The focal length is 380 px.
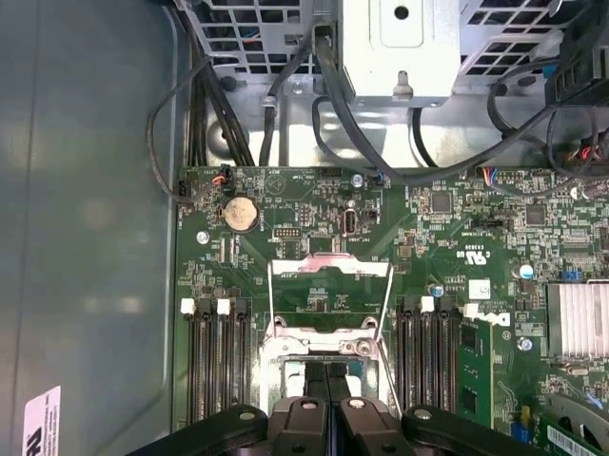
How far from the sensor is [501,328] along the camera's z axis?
0.740ft

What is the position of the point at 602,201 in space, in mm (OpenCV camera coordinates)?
(185, -19, 230)

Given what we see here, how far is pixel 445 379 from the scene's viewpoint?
22.1 centimetres

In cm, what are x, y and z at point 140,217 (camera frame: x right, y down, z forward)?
(-8.1, -0.8, 18.9)

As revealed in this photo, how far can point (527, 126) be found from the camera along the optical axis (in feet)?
0.704

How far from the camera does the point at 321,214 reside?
0.761 feet

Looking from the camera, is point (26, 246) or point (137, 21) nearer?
point (26, 246)

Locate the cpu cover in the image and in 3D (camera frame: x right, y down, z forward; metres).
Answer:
(331,260), at (0.018, 0.017, 0.229)

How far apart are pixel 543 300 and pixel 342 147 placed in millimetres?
156

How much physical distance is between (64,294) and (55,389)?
0.031m

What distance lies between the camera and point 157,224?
21.1 centimetres

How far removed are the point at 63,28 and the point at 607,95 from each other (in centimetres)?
22.9

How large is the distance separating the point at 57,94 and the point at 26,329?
0.248ft

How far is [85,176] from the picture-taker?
0.140 metres

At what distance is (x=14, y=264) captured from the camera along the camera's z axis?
10.6 centimetres

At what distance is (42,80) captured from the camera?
11.6 cm

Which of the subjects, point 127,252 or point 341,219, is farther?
point 341,219
